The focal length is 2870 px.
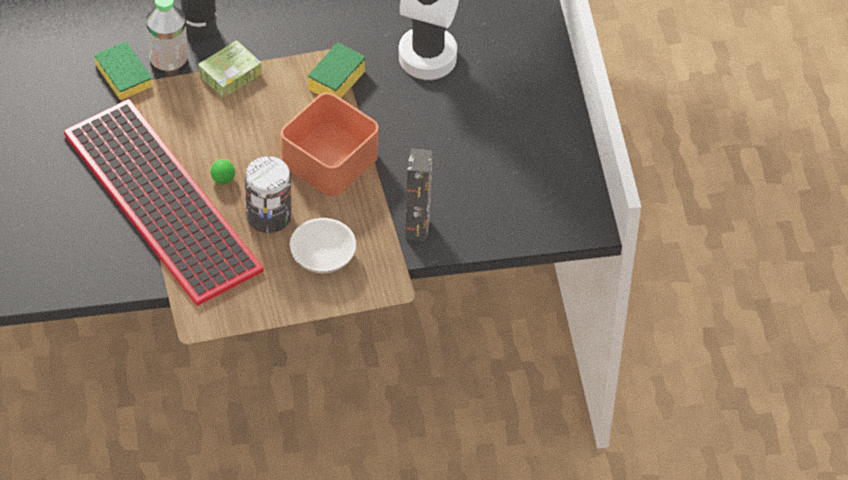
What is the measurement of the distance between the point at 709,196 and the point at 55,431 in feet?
4.475

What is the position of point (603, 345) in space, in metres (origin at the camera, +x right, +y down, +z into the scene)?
(0.318, 0.187, 5.097)

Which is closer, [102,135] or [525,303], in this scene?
[102,135]

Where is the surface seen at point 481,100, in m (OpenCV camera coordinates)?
(0.100, -0.242, 4.992)

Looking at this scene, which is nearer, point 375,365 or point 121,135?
point 121,135

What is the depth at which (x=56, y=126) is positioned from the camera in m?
4.934

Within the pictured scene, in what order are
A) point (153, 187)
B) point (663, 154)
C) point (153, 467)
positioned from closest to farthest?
point (153, 187)
point (153, 467)
point (663, 154)

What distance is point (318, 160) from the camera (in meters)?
4.801

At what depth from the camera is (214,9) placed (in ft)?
16.479

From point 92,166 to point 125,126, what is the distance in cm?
10.0

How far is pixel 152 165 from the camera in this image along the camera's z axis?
4.863 m

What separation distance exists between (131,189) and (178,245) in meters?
0.144

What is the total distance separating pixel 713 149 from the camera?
18.760 feet

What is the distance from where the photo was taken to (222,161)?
15.879 ft

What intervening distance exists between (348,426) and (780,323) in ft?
2.802

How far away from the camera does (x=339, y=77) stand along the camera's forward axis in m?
4.963

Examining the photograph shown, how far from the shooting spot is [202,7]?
499.0 cm
